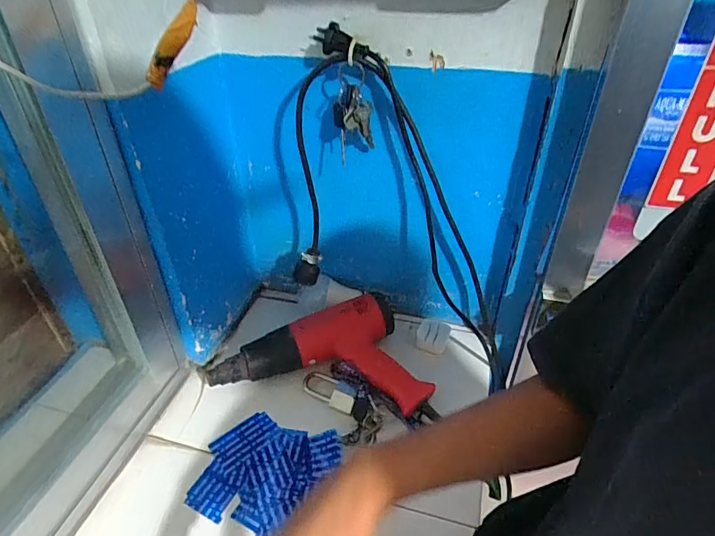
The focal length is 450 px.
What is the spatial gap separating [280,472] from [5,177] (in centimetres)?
45.3

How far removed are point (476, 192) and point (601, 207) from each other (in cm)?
14.6

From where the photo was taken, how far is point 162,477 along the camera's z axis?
1.737 feet

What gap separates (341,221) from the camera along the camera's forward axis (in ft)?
2.21

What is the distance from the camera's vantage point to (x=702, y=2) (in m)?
0.38

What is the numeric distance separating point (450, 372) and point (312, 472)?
233 mm

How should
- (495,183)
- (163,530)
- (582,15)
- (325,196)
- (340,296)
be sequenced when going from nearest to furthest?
(582,15) → (163,530) → (495,183) → (325,196) → (340,296)

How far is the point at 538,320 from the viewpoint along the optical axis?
23.38 inches

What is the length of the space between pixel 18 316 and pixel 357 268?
0.51 meters

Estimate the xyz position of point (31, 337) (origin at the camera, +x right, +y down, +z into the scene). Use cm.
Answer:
(-49.8, 10.6, 68.8)

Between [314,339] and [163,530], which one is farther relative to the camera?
[314,339]

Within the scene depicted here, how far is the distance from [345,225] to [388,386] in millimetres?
243

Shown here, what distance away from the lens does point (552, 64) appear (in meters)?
0.48

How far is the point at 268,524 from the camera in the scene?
0.49 meters

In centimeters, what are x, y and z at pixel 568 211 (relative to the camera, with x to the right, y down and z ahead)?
(25.0, -6.7, 53.3)

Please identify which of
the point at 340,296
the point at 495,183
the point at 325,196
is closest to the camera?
the point at 495,183

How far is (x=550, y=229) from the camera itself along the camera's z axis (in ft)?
1.90

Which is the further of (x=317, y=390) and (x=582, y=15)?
(x=317, y=390)

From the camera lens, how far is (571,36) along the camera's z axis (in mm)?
438

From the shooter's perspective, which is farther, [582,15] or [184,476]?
[184,476]

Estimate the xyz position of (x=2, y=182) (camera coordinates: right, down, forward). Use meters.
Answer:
(-0.396, -0.096, 0.502)

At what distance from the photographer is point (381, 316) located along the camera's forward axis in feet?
2.13

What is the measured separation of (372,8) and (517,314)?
17.65 inches
